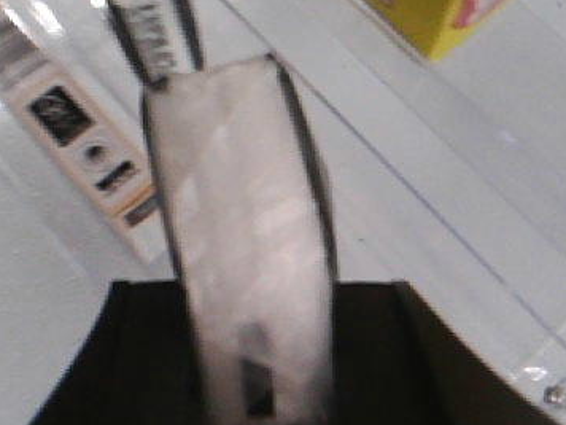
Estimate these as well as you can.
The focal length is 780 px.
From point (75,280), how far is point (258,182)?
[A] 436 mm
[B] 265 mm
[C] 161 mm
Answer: B
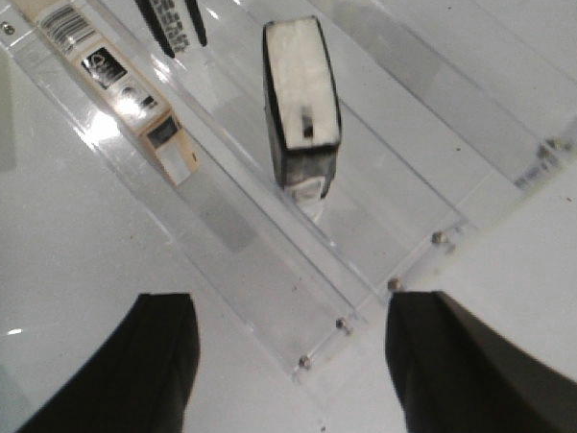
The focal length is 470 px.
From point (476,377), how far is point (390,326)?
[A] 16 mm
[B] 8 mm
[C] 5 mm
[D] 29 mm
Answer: D
